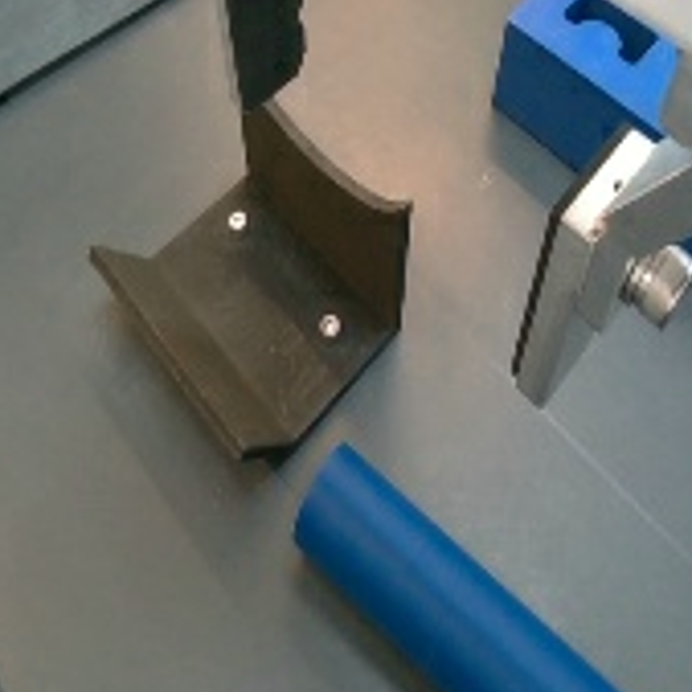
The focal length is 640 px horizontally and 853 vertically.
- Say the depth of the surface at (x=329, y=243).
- 343 millimeters.
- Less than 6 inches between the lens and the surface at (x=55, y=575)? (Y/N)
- N.
